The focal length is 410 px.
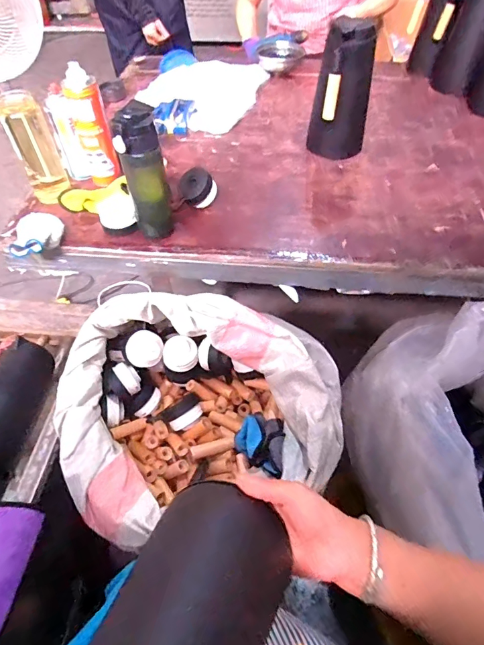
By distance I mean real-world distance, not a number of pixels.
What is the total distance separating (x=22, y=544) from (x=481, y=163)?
113.8 cm

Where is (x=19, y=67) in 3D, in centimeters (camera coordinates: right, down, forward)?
(-63.9, -73.1, 116.5)

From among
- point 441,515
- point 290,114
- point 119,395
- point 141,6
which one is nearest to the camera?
point 441,515

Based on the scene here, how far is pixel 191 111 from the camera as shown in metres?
1.054

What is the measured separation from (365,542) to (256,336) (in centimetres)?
40.4

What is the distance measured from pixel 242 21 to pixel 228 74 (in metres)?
0.633

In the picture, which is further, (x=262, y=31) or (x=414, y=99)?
(x=262, y=31)

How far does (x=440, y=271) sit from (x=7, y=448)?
83.9cm

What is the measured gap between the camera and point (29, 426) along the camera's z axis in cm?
78.3

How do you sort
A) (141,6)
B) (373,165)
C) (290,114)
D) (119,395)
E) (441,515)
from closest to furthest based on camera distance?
(441,515)
(119,395)
(373,165)
(290,114)
(141,6)

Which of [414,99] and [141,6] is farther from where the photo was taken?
[141,6]

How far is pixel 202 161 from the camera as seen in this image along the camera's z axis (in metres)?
0.931

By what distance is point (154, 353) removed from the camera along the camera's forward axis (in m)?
0.765

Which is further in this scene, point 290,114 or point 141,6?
point 141,6

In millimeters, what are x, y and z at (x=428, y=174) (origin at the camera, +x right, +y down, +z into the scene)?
(408, -323, 888)

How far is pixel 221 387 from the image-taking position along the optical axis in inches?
32.42

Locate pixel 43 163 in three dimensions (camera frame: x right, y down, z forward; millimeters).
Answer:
(-369, -295, 755)

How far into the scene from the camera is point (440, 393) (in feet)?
2.041

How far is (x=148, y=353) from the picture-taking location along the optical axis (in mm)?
760

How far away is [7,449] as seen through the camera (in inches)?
28.92

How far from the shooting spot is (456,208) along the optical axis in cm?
81.0

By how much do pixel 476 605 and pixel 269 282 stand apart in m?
0.574

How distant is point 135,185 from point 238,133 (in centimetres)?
46.4
